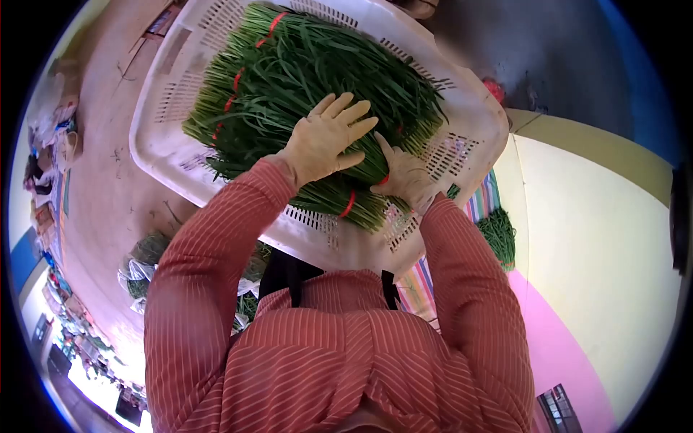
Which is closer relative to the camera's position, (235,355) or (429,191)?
(235,355)

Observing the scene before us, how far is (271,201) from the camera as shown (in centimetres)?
26.4

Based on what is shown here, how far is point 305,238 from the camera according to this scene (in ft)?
1.472

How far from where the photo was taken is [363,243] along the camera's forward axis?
0.565 metres

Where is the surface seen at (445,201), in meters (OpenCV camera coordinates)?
(0.166, -0.032, 0.356)

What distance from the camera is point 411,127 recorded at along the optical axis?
0.510m

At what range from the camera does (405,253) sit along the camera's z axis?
46.8cm

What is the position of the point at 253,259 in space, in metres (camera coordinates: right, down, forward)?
(-0.546, 0.230, 1.168)

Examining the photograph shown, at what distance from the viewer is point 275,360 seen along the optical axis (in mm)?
163

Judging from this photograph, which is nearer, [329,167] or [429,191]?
[329,167]

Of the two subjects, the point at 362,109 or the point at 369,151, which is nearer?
the point at 362,109

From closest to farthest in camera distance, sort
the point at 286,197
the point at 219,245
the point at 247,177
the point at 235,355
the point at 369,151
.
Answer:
the point at 235,355 → the point at 219,245 → the point at 247,177 → the point at 286,197 → the point at 369,151

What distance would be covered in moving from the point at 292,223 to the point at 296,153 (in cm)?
20.9

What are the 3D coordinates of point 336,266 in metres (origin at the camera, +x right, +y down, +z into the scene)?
(-0.026, 0.094, 0.441)

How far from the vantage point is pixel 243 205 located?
0.792ft

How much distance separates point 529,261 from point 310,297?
1.455 metres

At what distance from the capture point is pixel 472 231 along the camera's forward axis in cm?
31.3

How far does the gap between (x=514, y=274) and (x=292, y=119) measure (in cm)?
183.9

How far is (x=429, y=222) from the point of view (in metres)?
0.371

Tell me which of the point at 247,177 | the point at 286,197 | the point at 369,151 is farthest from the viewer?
the point at 369,151

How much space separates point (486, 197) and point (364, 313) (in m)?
1.285

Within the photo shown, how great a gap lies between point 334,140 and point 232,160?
0.874 feet

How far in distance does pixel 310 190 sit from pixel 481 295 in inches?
15.99
